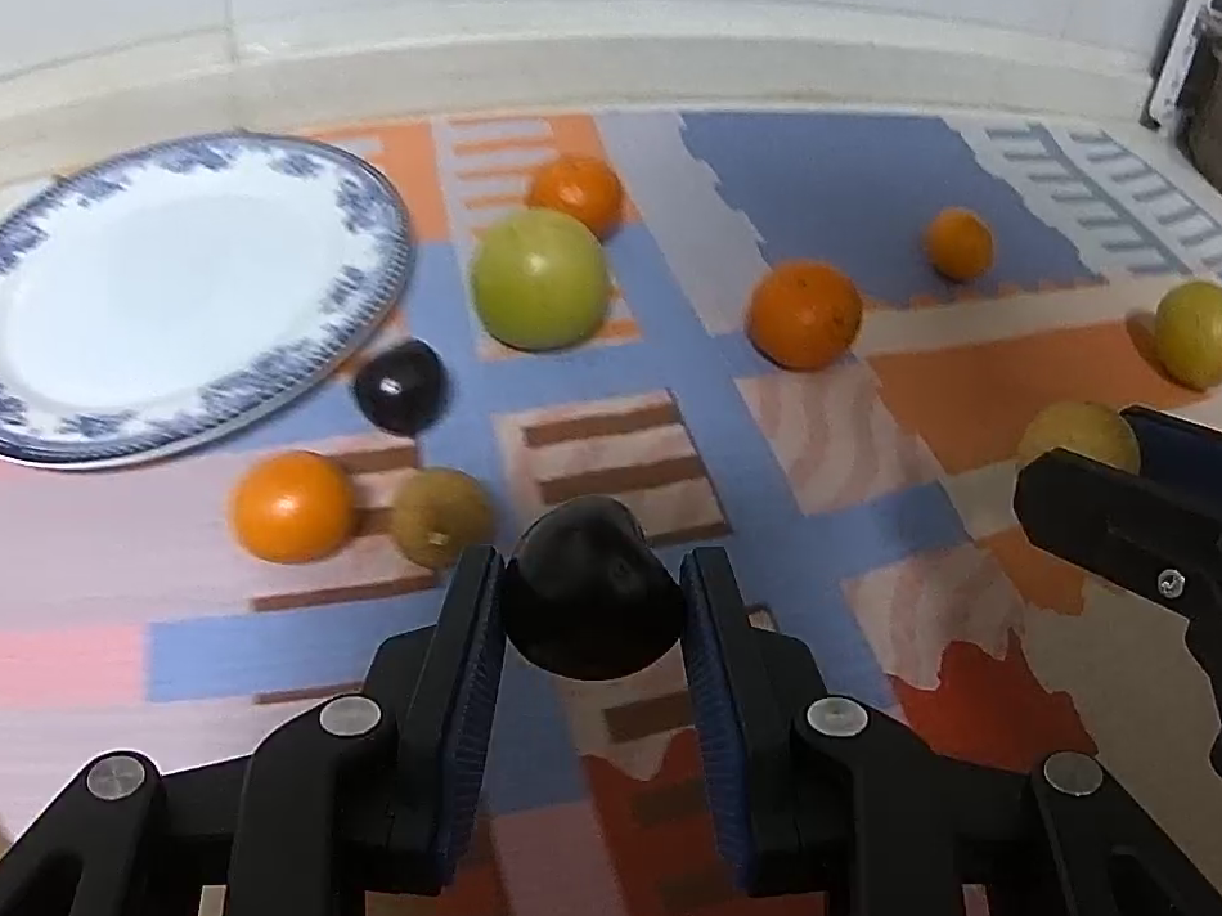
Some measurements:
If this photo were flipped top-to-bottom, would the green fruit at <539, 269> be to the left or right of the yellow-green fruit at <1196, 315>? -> left
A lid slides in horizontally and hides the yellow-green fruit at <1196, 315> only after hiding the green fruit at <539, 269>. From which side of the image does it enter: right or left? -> left
